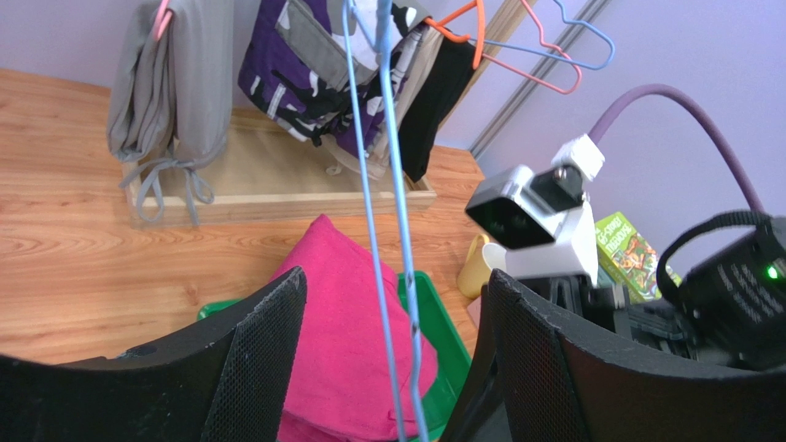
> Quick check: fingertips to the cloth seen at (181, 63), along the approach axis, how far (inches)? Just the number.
11.9
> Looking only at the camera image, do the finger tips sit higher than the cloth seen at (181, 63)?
no
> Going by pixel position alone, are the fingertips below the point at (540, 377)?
no
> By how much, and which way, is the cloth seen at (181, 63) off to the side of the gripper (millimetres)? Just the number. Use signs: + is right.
-224
